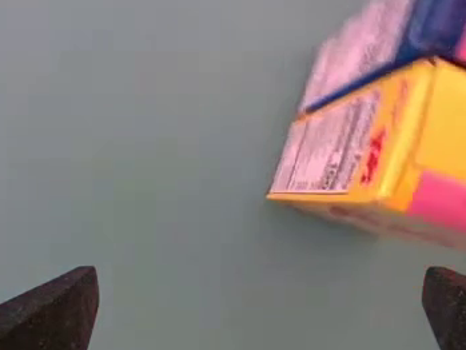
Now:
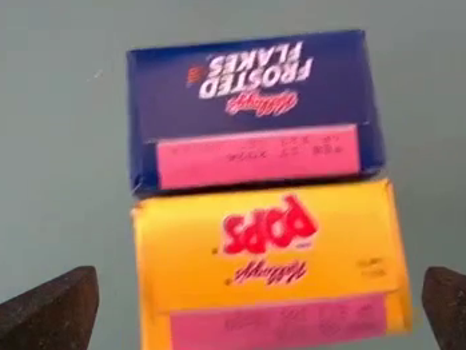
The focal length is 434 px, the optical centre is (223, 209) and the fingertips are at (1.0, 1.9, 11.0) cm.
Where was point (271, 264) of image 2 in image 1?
out of view
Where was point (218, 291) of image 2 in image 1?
out of view
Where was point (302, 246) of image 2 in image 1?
out of view
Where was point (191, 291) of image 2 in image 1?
[449, 158]
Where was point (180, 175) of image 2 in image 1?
out of view
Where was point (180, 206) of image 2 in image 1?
out of view
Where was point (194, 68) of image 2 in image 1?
out of view
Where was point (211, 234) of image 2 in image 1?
out of view
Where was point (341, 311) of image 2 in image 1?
out of view
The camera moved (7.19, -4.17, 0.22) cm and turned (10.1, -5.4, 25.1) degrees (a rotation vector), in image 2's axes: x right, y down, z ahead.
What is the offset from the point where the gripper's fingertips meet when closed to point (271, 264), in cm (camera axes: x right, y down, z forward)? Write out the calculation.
Match in image 1: out of view, so can't triangulate
Depth ≈ 11.0 cm
Right of the camera = (x − centre x) × depth ÷ focal length = (271 − 223) × 11.0 ÷ 434 = 1.2 cm
Down from the camera = (y − centre y) × depth ÷ focal length = (264 − 209) × 11.0 ÷ 434 = 1.4 cm
From the fingertips = (right, down, depth) − fingertips = (1.2, 1.4, 11.0) − (1.0, 1.9, 11.0) = (0.2, -0.5, 0.0) cm
Between the fingers? yes
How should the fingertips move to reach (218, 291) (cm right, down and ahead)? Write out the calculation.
Match in image 1: out of view, so can't triangulate
Depth ≈ 10.9 cm
Right of the camera = (x − centre x) × depth ÷ focal length = (218 − 223) × 10.9 ÷ 434 = -0.1 cm
Down from the camera = (y − centre y) × depth ÷ focal length = (291 − 209) × 10.9 ÷ 434 = 2.1 cm
From the fingertips = (right, down, depth) − fingertips = (-0.1, 2.1, 10.9) − (1.0, 1.9, 11.0) = (-1.1, 0.2, -0.1) cm
Between the fingers? yes
